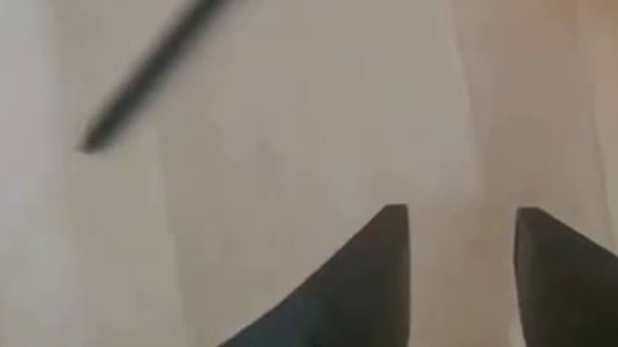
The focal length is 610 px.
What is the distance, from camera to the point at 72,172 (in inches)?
12.05

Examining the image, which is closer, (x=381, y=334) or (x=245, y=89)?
(x=381, y=334)

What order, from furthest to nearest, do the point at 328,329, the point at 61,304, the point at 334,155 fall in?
1. the point at 61,304
2. the point at 334,155
3. the point at 328,329

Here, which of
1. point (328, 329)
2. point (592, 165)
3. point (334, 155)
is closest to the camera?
point (328, 329)

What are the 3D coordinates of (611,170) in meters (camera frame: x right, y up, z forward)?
(0.123, 0.001, 0.235)

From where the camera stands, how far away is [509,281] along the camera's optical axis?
0.246 meters

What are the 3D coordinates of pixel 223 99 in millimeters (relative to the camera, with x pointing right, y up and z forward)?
(-37, 34, 285)

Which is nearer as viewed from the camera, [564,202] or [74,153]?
[564,202]

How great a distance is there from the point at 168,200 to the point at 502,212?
150mm

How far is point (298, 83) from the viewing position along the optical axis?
10.81 inches

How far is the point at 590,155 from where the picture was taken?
9.34 inches

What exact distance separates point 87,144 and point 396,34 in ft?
0.505

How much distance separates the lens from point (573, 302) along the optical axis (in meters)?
0.077

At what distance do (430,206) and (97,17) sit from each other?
0.182m

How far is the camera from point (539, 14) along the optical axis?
0.801 ft

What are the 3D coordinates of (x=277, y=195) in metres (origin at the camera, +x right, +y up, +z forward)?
(-0.012, -0.009, 0.276)

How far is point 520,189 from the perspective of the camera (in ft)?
0.804

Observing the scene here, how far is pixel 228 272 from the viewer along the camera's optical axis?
282 mm

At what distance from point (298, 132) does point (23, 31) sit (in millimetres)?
149

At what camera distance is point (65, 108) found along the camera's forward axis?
308mm

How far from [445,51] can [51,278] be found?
0.211 metres

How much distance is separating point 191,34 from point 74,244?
0.112 m

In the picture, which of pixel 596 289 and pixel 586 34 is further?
pixel 586 34
